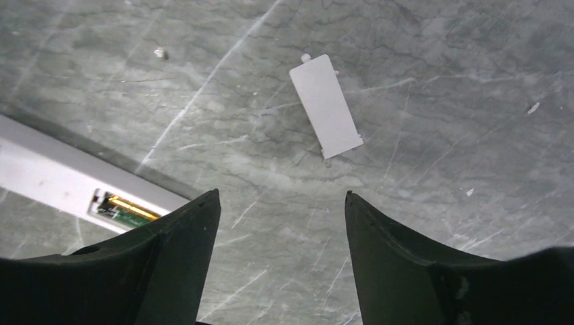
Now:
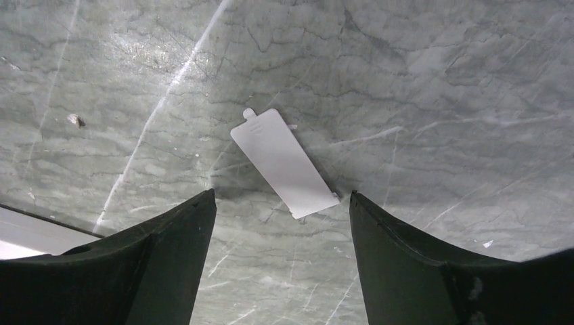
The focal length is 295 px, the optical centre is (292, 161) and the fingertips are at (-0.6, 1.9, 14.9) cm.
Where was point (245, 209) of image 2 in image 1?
[283, 150]
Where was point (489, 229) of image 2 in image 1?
[471, 176]
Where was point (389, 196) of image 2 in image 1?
[399, 140]
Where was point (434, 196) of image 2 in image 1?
[432, 143]
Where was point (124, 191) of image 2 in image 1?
[179, 128]
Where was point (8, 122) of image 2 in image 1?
[99, 51]
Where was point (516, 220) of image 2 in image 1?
[490, 168]
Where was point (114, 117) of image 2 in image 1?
[195, 53]
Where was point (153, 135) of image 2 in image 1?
[224, 72]
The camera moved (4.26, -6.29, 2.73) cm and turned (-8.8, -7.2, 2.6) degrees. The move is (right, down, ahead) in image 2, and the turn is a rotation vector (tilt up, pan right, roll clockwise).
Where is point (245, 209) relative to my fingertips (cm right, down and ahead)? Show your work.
In image 1: (283, 150)
Lens distortion: small
Without the rotation = (283, 150) rotated by (8.8, 7.2, -2.6) degrees = (319, 103)
Parallax in y = 103 - 209 = -106 px
Pixels from centre = 103 - 161 = -58 px
Depth = (focal length × move down - pixels from centre × move ahead) / parallax = (295 × (-6.29) - (-58) × 2.73) / (-106) = (-1855.55 - (-158.34)) / (-106) = -1697.21 / (-106) = 16.0 cm
Right of the camera = (x - centre x) × depth / focal length = (245 - 292) × 16.0 / 295 = -2.5 cm
Down from the camera = (y - centre y) × depth / focal length = (209 - 161) × 16.0 / 295 = 2.6 cm
From the fingertips = (right, down, depth) - fingertips = (-2.5, 2.6, 16.0) - (-0.6, 1.9, 14.9) = (-1.9, 0.7, 1.1) cm
Is that point where the fingertips would close? maybe
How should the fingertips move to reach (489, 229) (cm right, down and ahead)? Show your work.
In image 1: (471, 176)
Lens distortion: small
Without the rotation = (471, 176) rotated by (8.8, 7.2, -2.6) degrees = (527, 120)
Parallax in y = 120 - 229 = -109 px
Pixels from centre = 120 - 161 = -41 px
Depth = (focal length × move down - pixels from centre × move ahead) / parallax = (295 × (-6.29) - (-41) × 2.73) / (-109) = (-1855.55 - (-111.93)) / (-109) = -1743.62 / (-109) = 16.0 cm
Right of the camera ≈ 10.8 cm
Down from the camera ≈ 3.8 cm
From the fingertips = (right, down, depth) - fingertips = (10.8, 3.8, 16.0) - (-0.6, 1.9, 14.9) = (11.4, 1.9, 1.1) cm
Is that point where the fingertips would close? no
